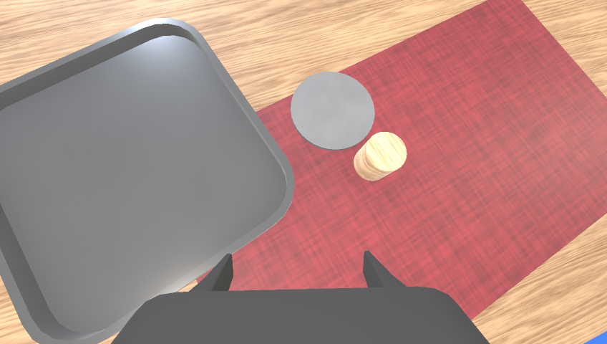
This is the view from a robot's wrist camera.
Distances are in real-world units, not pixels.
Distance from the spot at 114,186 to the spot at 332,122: 21 cm
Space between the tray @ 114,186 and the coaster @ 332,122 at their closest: 3 cm
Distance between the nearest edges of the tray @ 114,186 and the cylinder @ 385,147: 6 cm
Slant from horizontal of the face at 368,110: 0 degrees
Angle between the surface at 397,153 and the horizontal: 0 degrees
